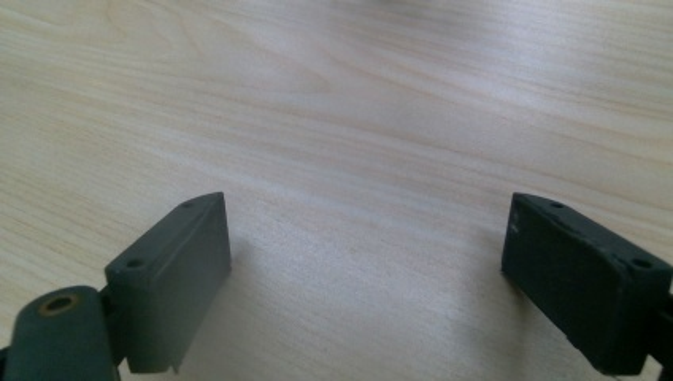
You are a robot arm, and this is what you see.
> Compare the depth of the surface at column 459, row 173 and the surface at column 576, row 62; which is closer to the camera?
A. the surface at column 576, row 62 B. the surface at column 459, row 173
B
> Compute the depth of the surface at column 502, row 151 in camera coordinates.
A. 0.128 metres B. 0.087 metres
A
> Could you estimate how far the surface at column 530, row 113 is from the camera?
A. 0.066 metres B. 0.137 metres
B
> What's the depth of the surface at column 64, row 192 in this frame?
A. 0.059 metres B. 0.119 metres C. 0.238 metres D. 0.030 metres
B
